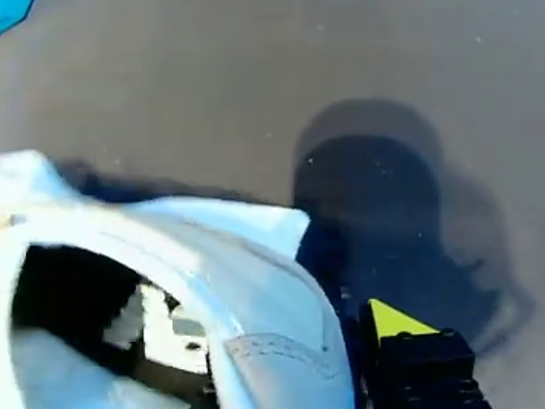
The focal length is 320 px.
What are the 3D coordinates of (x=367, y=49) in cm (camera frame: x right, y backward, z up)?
(4.5, -14.2, 7.7)

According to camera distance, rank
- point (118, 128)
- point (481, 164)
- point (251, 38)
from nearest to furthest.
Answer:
point (481, 164) → point (251, 38) → point (118, 128)

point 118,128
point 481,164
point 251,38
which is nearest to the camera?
point 481,164

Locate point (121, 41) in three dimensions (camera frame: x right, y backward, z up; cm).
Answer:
(-10.8, -18.2, 10.4)

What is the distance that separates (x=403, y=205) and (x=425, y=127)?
3.8 cm

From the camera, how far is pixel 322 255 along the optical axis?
0.483 ft

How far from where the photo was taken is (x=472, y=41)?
0.417ft

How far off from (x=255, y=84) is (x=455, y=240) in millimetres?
124

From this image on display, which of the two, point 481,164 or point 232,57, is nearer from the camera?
point 481,164

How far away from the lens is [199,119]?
164 millimetres

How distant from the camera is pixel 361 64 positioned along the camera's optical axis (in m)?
0.143

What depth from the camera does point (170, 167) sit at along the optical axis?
16.8cm

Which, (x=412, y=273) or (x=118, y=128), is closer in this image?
(x=412, y=273)

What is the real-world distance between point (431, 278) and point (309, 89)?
10.8 cm

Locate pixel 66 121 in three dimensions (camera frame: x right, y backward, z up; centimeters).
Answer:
(-15.2, -19.3, 5.4)

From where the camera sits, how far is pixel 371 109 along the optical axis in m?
0.141

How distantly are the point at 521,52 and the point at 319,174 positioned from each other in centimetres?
13.0

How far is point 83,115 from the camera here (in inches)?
7.40

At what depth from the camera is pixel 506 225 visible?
0.408 ft

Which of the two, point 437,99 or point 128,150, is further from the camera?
point 128,150

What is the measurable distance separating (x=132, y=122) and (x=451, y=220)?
7.11 inches

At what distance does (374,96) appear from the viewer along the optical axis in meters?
0.141

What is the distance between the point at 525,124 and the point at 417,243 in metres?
0.084
